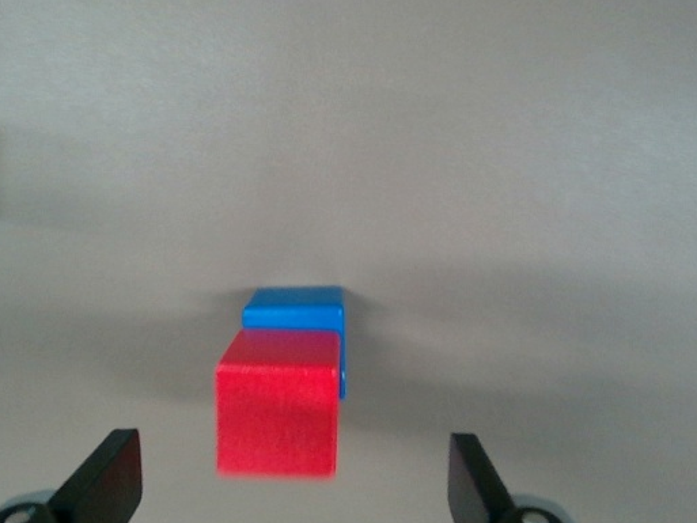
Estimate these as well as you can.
### How about the red block at x=279, y=378, does it exceed 30 mm across?
a: No b: Yes
b

### The blue block at x=275, y=307 from the red block at x=279, y=378, distance?
a: 23 mm b: 95 mm c: 37 mm d: 60 mm
d

### Which is at a greater distance from the camera, the red block at x=279, y=378 or the blue block at x=275, y=307?
a: the red block b: the blue block
b

